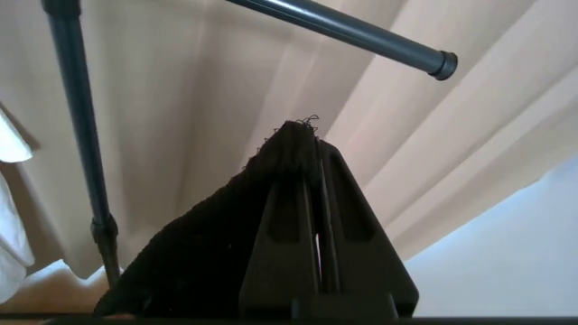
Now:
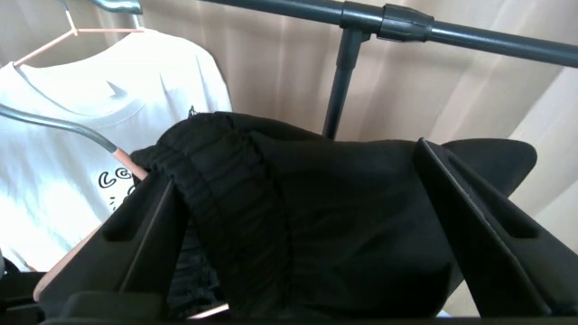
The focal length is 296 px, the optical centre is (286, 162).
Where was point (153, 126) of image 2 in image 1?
out of view
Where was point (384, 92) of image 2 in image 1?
[207, 59]
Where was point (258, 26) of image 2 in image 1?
out of view
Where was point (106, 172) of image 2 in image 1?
out of view
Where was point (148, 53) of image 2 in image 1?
out of view
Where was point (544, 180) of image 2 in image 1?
[368, 156]
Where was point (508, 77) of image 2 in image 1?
[332, 53]
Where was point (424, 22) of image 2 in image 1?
out of view
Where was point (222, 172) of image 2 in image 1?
moved
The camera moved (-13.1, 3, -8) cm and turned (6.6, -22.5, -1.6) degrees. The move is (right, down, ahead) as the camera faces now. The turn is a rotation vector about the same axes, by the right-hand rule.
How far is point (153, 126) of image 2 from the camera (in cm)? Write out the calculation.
Same point in image 1: out of view, so can't triangulate
Estimated depth ~ 56.6 cm
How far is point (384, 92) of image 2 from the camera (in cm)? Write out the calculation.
Same point in image 1: (207, 59)
Lens distortion: small
Corrected for the turn = (207, 59) rotated by (-6.6, 22.5, 1.6) degrees = (328, 98)
Shift in x = 328 - 384 = -56 px
Pixels from centre = 328 - 286 = 42 px
Depth = (focal length * move right - pixels from centre * move ahead) / shift = (296 * (-13.1) - 42 * (-8)) / (-56) = (-3877.6 - (-336)) / (-56) = -3541.6 / (-56) = 63.2 cm
